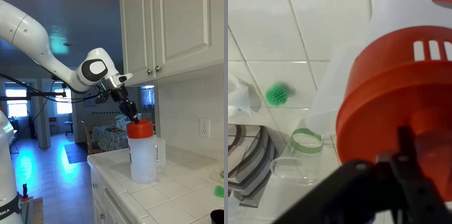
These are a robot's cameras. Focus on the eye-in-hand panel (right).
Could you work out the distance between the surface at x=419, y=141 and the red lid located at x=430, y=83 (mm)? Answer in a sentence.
That's roughly 31 mm.
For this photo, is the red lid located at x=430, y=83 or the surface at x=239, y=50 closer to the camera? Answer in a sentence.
The red lid located at x=430, y=83 is the nearer one.
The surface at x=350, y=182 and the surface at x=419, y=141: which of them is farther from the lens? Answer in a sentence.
The surface at x=419, y=141 is more distant.
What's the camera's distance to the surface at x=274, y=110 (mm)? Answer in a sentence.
It's about 602 mm away.
